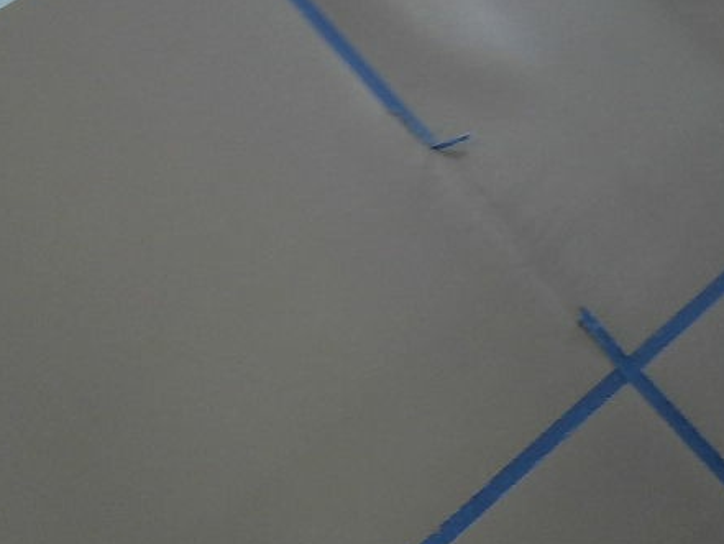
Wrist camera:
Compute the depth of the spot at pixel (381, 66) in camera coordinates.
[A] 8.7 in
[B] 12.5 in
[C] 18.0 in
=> C
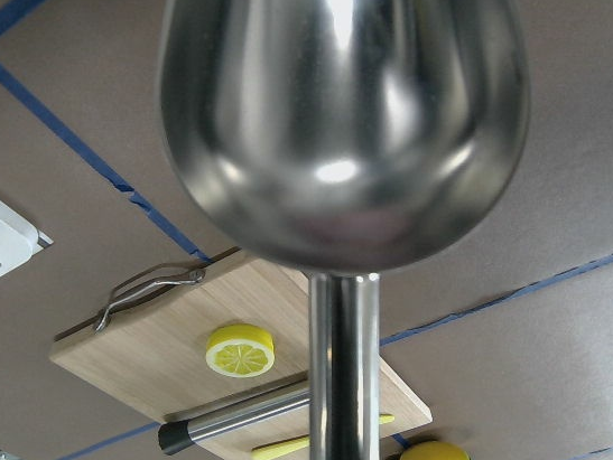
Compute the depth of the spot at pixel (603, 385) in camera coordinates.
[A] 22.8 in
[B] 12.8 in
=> A
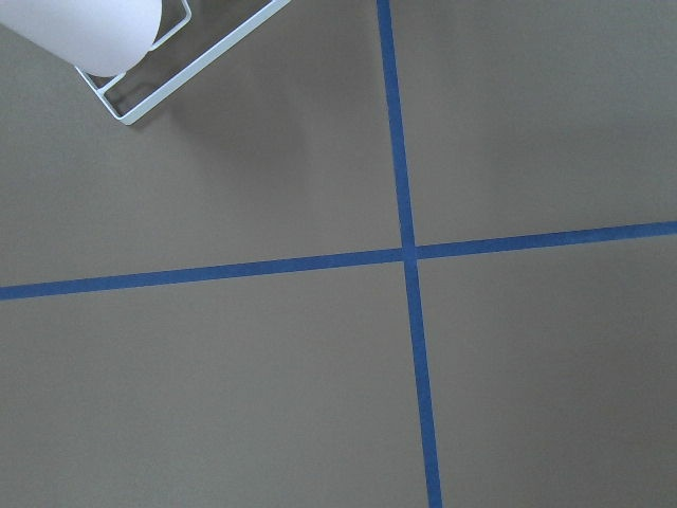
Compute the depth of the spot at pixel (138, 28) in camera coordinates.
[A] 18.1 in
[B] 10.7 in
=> B
